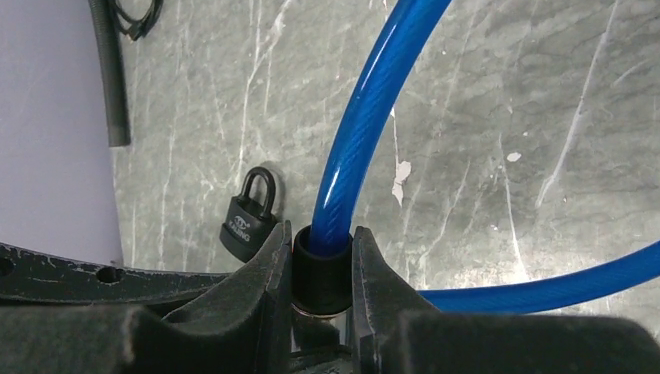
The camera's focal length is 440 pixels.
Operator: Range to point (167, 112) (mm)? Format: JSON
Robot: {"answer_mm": 525}
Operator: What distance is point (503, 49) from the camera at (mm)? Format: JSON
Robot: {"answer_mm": 256}
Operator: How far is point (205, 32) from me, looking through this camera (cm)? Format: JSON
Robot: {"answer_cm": 45.5}
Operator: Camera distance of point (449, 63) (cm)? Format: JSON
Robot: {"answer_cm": 28.0}
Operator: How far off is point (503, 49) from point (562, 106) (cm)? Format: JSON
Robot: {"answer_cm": 4.9}
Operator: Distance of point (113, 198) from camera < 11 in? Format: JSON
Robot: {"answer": false}
